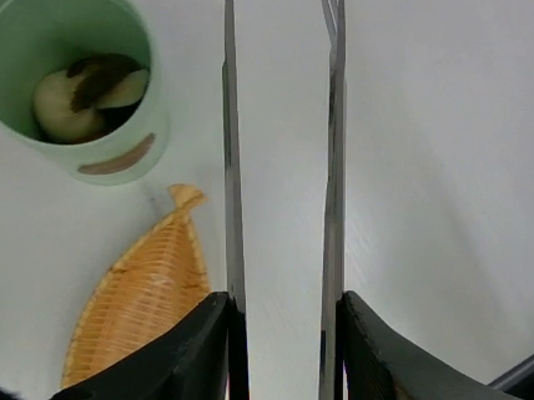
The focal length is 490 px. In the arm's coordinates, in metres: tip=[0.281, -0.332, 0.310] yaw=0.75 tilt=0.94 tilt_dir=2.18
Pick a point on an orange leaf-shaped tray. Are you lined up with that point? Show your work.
Orange leaf-shaped tray: pixel (155, 284)
Going straight down, the gripper lands at: (222, 282)
Error right in the picture ≈ -0.059 m
Error up in the picture ≈ -0.002 m
Picture right, in the arm's axes = (cos(yaw), sin(yaw)) = (cos(0.75), sin(0.75)) = (0.732, 0.682)
Picture up, in the arm's axes = (-sin(yaw), cos(yaw)) = (-0.682, 0.732)
Move = error right × picture right + error up × picture up = -0.059 × (0.732, 0.682) + (-0.002) × (-0.682, 0.732) = (-0.042, -0.042) m
Goal = tip + move = (0.281, -0.332) + (-0.042, -0.042) = (0.239, -0.374) m
Distance to move = √((-0.042)² + (-0.042)²) = 0.059 m
Lined up (within 0.02 m)? 0.059 ≥ 0.02, so no
